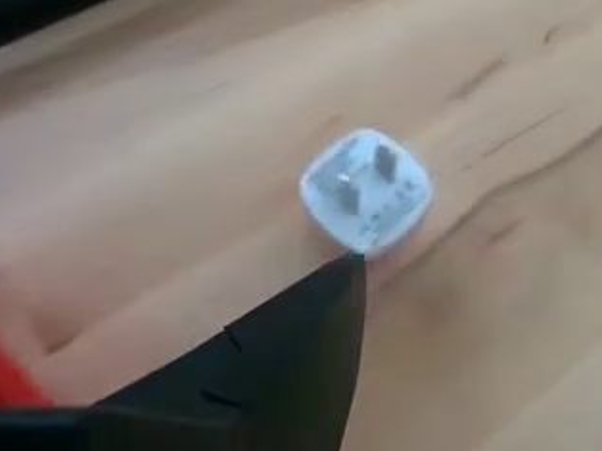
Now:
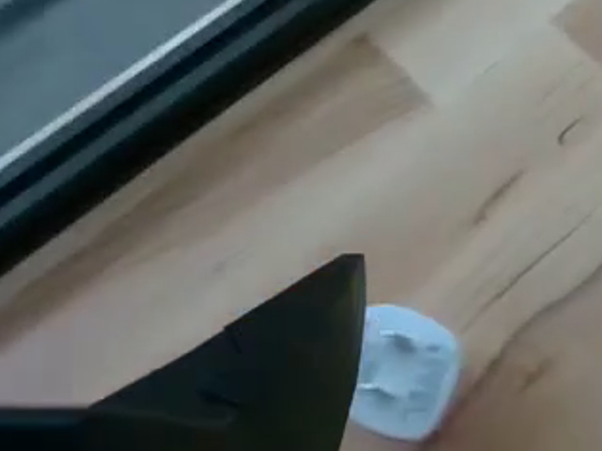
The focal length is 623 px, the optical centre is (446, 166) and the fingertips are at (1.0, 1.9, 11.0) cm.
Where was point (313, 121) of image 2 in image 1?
out of view
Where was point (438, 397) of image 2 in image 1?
[397, 226]
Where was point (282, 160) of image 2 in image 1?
[277, 8]
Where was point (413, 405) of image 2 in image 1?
[371, 225]
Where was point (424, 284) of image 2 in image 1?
[408, 139]
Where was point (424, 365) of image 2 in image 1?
[396, 196]
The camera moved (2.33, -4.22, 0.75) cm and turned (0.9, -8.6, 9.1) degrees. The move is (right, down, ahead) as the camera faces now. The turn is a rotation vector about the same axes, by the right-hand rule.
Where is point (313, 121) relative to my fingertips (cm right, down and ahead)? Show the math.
In image 1: out of view, so can't triangulate
Depth by eye ≈ 22.2 cm
Right of the camera = (x − centre x) × depth ÷ focal length = (313 − 446) × 22.2 ÷ 623 = -4.7 cm
Down from the camera = (y − centre y) × depth ÷ focal length = (121 − 166) × 22.2 ÷ 623 = -1.6 cm
From the fingertips = (right, down, depth) − fingertips = (-4.7, -1.6, 22.2) − (1.0, 1.9, 11.0) = (-5.7, -3.5, 11.2) cm
Between the fingers? no
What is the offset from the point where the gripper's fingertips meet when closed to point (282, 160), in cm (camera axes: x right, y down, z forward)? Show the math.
In image 1: (277, 8)
Lens distortion: small
Without the rotation = (277, 8) rotated by (-0.9, 8.6, -9.1) degrees = (353, 44)
Parallax in y = 44 − 160 = -116 px
Pixels from centre = 44 − 166 = -122 px
Depth = (focal length × move down − pixels from centre × move ahead) ÷ parallax = (623 × (-4.22) − (-122) × 0.75) ÷ (-116) = (-2629.06 − (-91.5)) ÷ (-116) = -2537.56 ÷ (-116) = 21.9 cm
Right of the camera = (x − centre x) × depth ÷ focal length = (282 − 446) × 21.9 ÷ 623 = -5.8 cm
Down from the camera = (y − centre y) × depth ÷ focal length = (160 − 166) × 21.9 ÷ 623 = -0.2 cm
From the fingertips = (right, down, depth) − fingertips = (-5.8, -0.2, 21.9) − (1.0, 1.9, 11.0) = (-6.8, -2.1, 10.9) cm
Between the fingers? no
